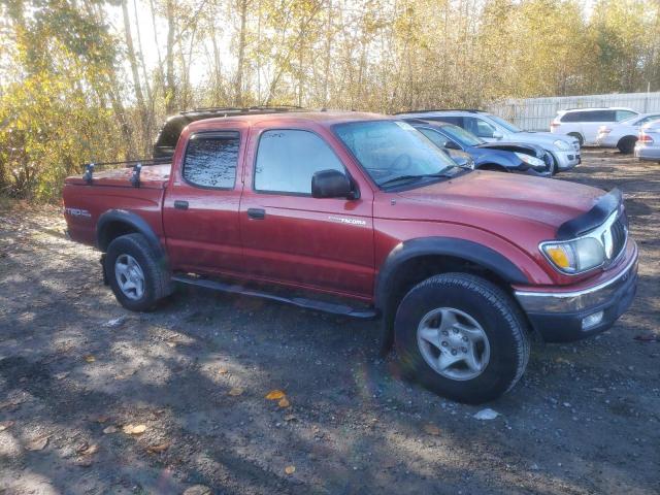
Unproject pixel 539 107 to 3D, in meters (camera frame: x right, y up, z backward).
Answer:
(10.82, 7.21, -29.98)

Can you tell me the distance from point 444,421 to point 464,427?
0.42ft

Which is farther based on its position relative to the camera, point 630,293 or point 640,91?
point 640,91

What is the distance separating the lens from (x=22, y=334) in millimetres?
5293

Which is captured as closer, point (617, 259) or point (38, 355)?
point (617, 259)

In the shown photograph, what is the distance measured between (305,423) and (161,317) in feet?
8.18

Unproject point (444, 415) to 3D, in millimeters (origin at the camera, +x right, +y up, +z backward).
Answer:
(720, -1049, -3641)

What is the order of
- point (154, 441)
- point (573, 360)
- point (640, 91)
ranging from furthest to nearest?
1. point (640, 91)
2. point (573, 360)
3. point (154, 441)

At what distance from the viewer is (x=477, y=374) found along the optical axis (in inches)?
142

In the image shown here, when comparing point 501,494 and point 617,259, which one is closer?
point 501,494

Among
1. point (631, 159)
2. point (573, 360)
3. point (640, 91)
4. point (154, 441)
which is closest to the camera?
point (154, 441)

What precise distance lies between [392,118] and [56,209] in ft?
29.7

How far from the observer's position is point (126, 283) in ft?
18.7

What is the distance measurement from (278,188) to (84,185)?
2.62 m

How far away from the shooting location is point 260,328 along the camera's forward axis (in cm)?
514

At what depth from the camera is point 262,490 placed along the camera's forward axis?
3006 mm

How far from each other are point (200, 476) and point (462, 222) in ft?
6.94

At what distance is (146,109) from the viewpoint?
13211 mm

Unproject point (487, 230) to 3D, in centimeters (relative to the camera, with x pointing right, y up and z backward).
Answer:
(95, 10, -352)

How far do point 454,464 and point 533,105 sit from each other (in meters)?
29.7

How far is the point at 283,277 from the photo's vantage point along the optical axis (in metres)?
4.57

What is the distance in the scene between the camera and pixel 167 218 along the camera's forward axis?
5176mm

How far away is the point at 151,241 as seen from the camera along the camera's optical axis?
534cm
